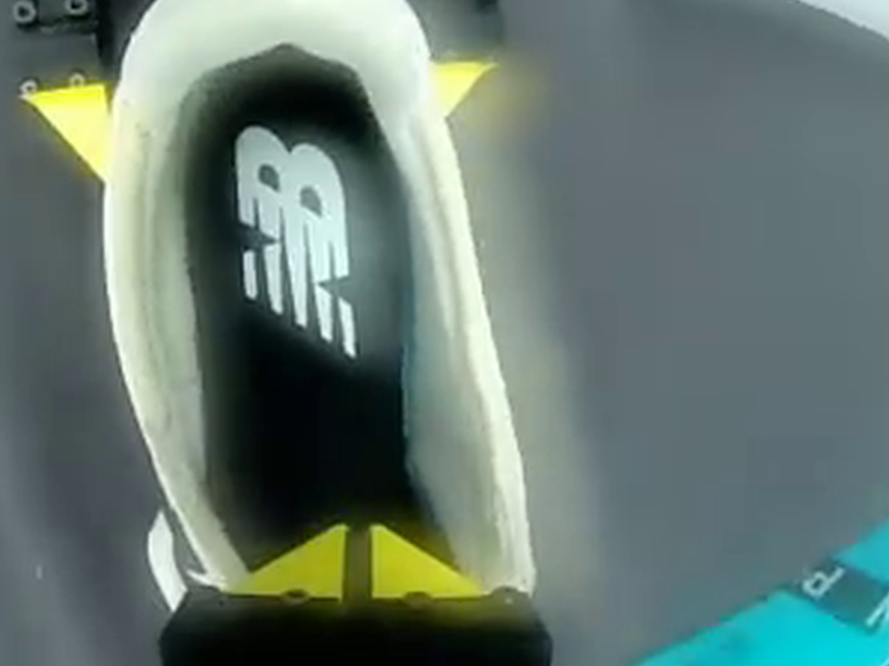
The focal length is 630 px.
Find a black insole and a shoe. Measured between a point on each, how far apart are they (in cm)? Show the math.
Black insole: at (298, 203), depth ~ 15.7 cm
Shoe: at (289, 266), depth ~ 16.2 cm
Difference across the image ~ 1.6 cm
Depth difference = 16.2 - 15.7 = 0.5 cm
Distance = sqrt(difference across the image**2 + depth difference**2) = sqrt(1.6**2 + 0.5**2) = 1.7 cm
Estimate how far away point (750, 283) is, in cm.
25.2
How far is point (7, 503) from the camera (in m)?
0.19
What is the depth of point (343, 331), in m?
0.16
